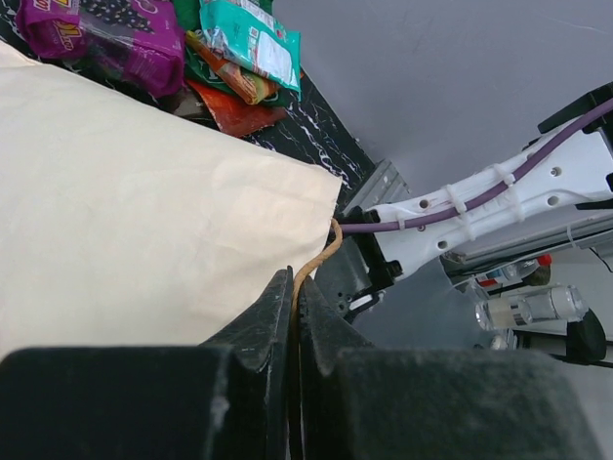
[request] does the surface at [118, 39] sit further than 10 inches away from the lens
(Y/N)
[reply] Y
[request] More than 61 inches between the camera and the surface at [384, 123]? (Y/N)
[reply] N
[request] I'm checking: the surface at [370, 144] further than 60 inches from the camera? (Y/N)
[reply] N
[request] Can you see whether the surface at [390, 122] or the surface at [587, 193] is farther from the camera?
[reply] It would be the surface at [390, 122].
[request] From this vantage point, how far off is the surface at [240, 327]? Roughly is fine.
[reply] Roughly 3 inches.
[request] Give me the depth of the surface at [479, 152]. Roughly is fine.
[reply] Looks like 29 inches.
[request] How far from the surface at [240, 327] is the surface at [479, 152]? Roughly is fine.
[reply] 30 inches
